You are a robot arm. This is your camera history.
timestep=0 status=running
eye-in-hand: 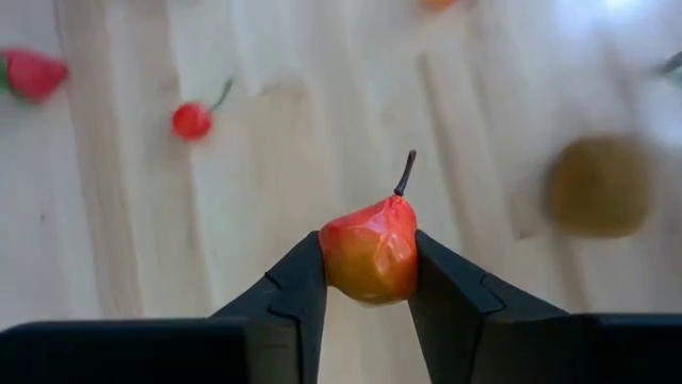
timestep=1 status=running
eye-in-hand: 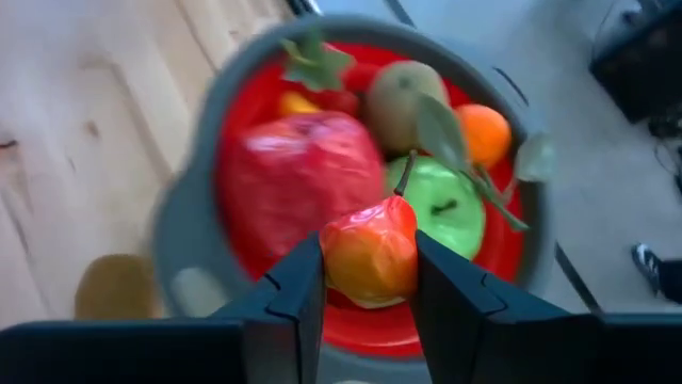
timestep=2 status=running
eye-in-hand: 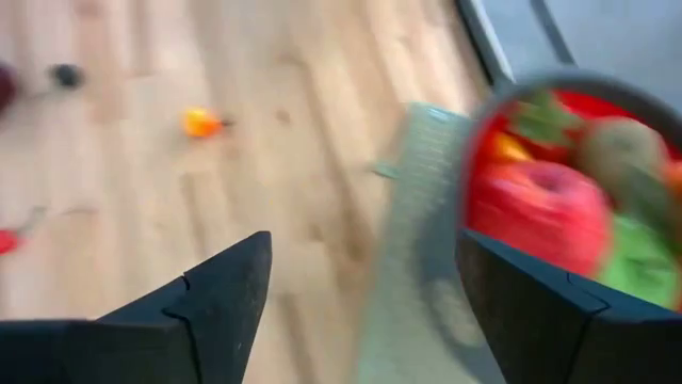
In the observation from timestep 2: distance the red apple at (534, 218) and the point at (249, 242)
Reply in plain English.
Roughly 5.3in in a straight line.
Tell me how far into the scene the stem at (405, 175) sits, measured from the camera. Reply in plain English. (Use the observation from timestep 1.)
That's 7.4in.
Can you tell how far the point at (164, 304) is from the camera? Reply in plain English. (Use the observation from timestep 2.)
2.5in from the camera.
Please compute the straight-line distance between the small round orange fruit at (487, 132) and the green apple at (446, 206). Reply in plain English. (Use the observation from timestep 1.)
It's about 2.1in.
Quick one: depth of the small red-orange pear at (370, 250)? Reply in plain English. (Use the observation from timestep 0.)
Somewhere near 3.4in.
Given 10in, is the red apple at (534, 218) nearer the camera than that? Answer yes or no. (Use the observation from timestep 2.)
yes
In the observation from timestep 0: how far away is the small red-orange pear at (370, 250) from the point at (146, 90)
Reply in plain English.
Looks like 9.0in.
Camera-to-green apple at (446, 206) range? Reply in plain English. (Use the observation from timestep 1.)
Its depth is about 7.5in.
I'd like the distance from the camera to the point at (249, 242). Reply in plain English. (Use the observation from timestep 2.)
Roughly 3.8in.
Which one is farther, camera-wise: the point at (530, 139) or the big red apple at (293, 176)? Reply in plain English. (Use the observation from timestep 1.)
The point at (530, 139) is further.
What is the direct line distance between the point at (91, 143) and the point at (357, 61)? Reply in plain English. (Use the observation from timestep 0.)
Roughly 7.6in.
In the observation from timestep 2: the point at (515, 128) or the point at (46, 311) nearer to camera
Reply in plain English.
The point at (515, 128), it seems.
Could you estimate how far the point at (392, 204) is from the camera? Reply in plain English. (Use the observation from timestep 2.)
It's roughly 10.5in from the lens.
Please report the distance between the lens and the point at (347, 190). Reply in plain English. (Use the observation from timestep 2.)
Its depth is about 15.9in.
